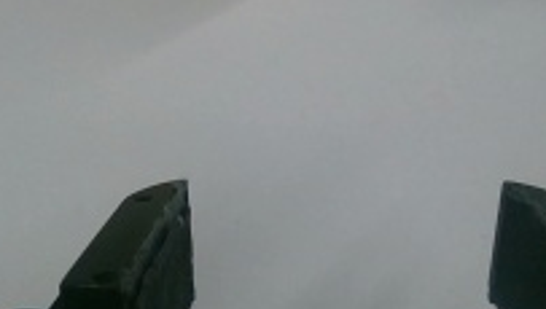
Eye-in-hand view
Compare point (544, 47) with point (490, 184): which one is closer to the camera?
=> Closer: point (490, 184)
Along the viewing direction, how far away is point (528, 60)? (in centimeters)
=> Looks like 25.1 centimetres.
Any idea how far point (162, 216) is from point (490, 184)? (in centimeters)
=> About 15.1 centimetres.
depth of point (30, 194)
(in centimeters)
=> It's 19.0 centimetres away.
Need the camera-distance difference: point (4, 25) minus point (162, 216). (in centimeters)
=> by 14.9 centimetres
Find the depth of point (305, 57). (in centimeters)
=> I'd say 24.0 centimetres.
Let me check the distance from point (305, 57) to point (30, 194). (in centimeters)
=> Best guess: 11.6 centimetres.
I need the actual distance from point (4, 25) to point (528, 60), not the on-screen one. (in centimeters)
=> Somewhere around 21.8 centimetres.
